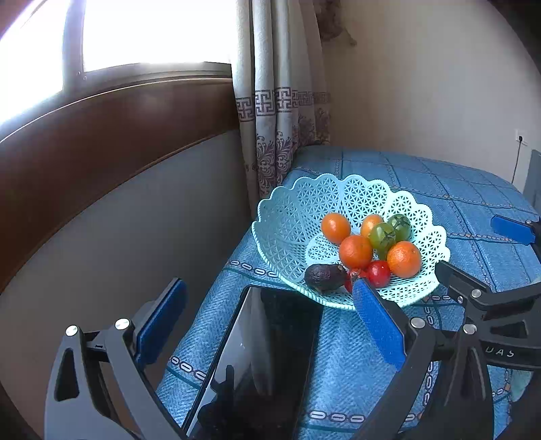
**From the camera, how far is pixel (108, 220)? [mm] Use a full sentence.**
Pixel (108, 220) lies at roughly 186 millimeters from the camera.

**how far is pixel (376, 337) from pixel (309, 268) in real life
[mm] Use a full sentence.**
A string stretched from pixel (309, 268) to pixel (376, 337) would measure 104 millimeters.

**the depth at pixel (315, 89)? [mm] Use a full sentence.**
The distance from the camera to pixel (315, 89) is 687 millimeters.

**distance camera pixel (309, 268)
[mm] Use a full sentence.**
Pixel (309, 268) is at a depth of 177 millimeters.

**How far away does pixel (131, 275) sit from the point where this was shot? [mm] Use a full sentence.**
The photo places pixel (131, 275) at a depth of 218 millimeters.

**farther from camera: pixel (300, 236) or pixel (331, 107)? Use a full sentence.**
Measured from the camera, the farther of pixel (300, 236) and pixel (331, 107) is pixel (331, 107).

